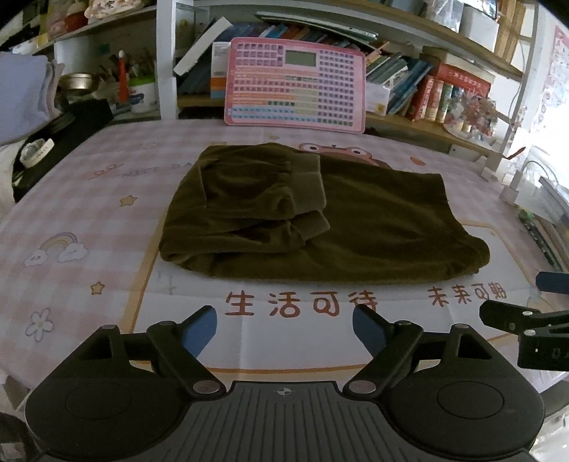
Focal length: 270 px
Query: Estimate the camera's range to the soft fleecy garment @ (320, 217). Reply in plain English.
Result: That's 252 millimeters.
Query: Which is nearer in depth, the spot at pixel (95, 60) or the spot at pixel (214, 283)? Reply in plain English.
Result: The spot at pixel (214, 283), I think.
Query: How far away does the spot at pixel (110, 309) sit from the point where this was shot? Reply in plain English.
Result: Approximately 193 millimeters.
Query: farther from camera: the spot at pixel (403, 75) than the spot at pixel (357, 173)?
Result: yes
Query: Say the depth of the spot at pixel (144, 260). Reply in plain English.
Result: Estimated at 238 millimeters.
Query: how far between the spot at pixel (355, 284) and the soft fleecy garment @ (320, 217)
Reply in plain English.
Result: My estimate is 72 millimeters.
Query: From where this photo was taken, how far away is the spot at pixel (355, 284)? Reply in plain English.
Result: It's roughly 243 millimeters from the lens.
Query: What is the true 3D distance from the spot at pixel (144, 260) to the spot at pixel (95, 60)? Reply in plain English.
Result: It's about 898 millimeters.
